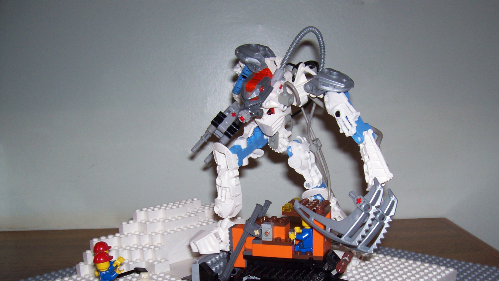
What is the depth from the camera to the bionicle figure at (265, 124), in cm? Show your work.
Edges: (191, 245), (388, 166)
Real size parallel to the image plane ≈ 18.4 cm
Size in pixels = √((388 − 191)² + (245 − 166)²) = 212 px
Focal length ≈ 540 px
Depth = focal length × real size / size in pixels = 540 × 18.4 / 212 = 46.9 cm
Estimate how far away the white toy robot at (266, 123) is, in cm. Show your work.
Edges: (191, 243), (387, 163)
Real size parallel to the image plane ≈ 18.3 cm
Size in pixels = √((387 − 191)² + (243 − 163)²) = 212 px
Depth = focal length × real size / size in pixels = 540 × 18.3 / 212 = 46.6 cm
